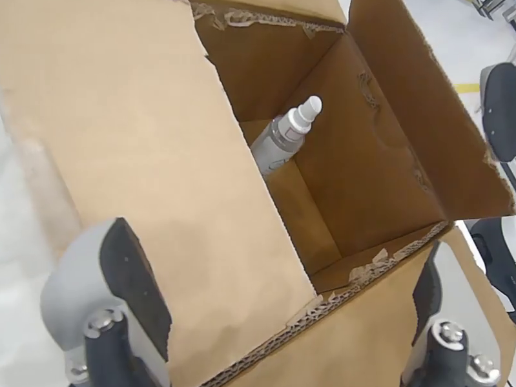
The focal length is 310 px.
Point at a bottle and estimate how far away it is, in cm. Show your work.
Pixel: (285, 130)
Opposite edges: (273, 118), (300, 147)
Size in the image = √((300 − 273)² + (147 − 118)²) = 40 px
Physical size ≈ 3.7 cm
Depth = focal length × physical size ÷ size in the image = 310 × 3.7 ÷ 40 = 28.7 cm
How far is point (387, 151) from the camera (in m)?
0.33
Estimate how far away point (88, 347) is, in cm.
7.4
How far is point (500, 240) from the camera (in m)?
1.56
